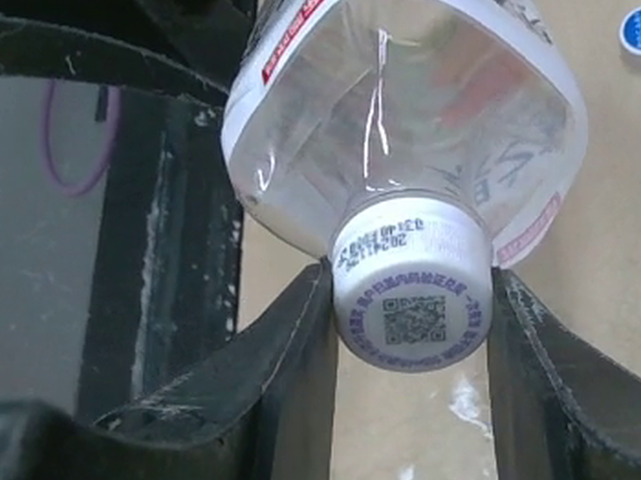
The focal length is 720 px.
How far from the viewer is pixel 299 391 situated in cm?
8.6

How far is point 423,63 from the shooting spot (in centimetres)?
15.0

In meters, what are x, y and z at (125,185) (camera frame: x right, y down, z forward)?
(-0.129, -0.037, 0.504)

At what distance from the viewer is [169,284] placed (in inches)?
18.35

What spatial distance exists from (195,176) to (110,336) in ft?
0.369

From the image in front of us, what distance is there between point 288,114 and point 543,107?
0.058 meters

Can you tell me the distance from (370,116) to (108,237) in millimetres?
379

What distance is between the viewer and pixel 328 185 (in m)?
0.159

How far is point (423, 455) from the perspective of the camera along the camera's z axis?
357 mm

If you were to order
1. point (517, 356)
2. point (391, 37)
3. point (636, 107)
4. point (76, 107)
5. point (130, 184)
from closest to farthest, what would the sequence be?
point (517, 356)
point (391, 37)
point (636, 107)
point (130, 184)
point (76, 107)

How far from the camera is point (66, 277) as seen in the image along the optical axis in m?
0.510

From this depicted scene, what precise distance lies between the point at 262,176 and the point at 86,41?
0.074 meters

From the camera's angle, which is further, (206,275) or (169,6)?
(206,275)

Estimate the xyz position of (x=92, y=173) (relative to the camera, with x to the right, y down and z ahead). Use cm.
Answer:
(-15.6, -4.7, 52.2)

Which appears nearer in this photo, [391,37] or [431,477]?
[391,37]

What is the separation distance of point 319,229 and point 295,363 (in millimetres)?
73

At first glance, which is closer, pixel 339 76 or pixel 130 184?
pixel 339 76

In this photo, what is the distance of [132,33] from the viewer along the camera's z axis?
212 mm

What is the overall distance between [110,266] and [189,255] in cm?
6.1

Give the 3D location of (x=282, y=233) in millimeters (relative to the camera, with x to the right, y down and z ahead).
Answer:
(-8, -2, 173)

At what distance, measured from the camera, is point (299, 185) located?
16.3 cm

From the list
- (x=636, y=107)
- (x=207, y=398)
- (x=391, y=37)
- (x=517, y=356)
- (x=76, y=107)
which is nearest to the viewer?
(x=207, y=398)

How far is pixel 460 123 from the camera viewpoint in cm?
15.4
